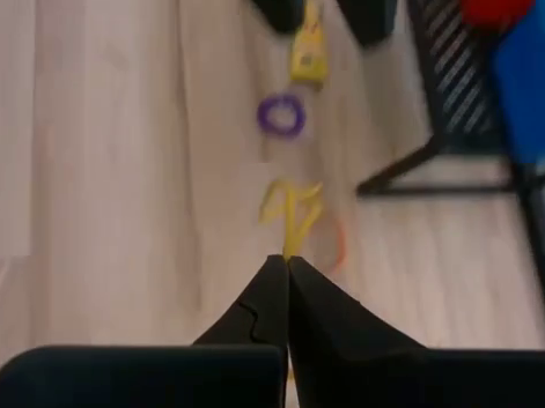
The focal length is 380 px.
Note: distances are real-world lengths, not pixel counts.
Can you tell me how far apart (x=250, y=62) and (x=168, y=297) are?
25.5 centimetres

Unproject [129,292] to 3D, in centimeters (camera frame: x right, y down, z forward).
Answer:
(-12.3, 7.6, 31.5)

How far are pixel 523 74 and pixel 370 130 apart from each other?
6.57 inches

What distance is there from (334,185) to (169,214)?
0.562 ft

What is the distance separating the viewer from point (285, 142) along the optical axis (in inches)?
15.36

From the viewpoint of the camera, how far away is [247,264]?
35.0 centimetres

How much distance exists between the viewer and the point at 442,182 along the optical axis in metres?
0.436

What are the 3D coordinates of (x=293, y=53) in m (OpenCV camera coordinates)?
(0.022, -0.163, 0.407)

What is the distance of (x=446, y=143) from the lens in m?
0.274

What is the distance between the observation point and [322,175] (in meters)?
0.394

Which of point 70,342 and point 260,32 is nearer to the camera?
point 70,342

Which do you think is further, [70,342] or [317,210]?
[317,210]

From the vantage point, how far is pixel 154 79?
1.199 feet

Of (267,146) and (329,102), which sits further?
(329,102)

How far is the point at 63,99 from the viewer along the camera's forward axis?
0.336 metres

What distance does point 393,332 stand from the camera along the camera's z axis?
2.55 inches

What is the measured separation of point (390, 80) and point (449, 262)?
220mm

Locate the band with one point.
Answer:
(292, 232)
